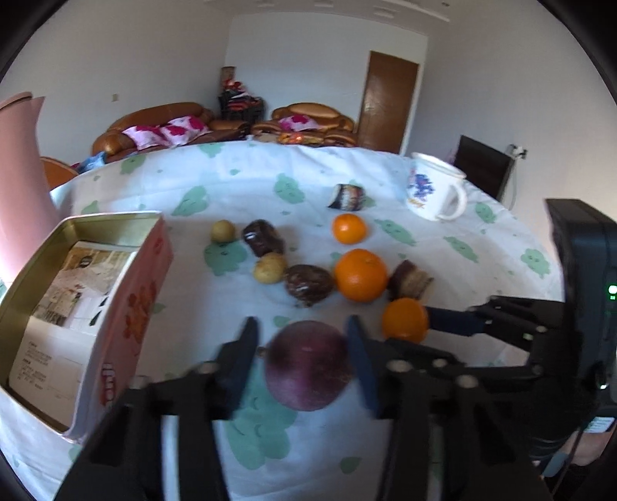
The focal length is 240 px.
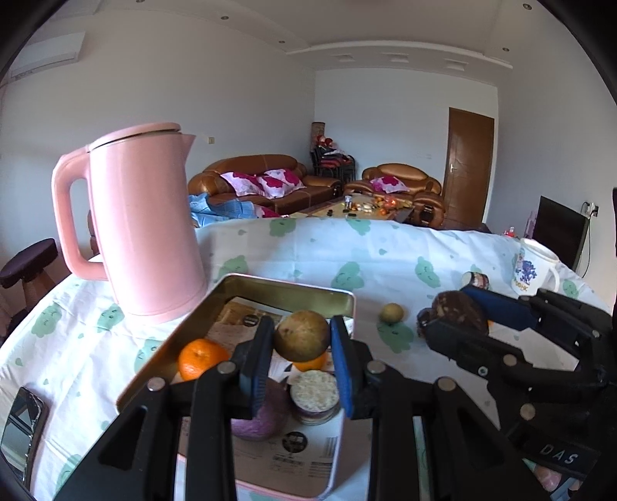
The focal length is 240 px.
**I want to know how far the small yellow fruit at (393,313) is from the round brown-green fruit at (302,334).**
Around 18.9 centimeters

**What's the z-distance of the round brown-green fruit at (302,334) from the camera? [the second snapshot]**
Around 10.4 centimeters

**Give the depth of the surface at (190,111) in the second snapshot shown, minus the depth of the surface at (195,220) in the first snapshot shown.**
176.5 centimeters

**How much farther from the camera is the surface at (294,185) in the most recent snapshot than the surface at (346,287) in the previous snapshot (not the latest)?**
276.1 centimeters

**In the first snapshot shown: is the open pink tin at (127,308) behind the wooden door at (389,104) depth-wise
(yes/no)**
No

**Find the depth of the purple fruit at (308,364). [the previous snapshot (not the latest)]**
Around 8.9 centimeters

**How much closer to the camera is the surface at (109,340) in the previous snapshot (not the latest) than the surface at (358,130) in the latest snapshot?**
367.8 centimeters

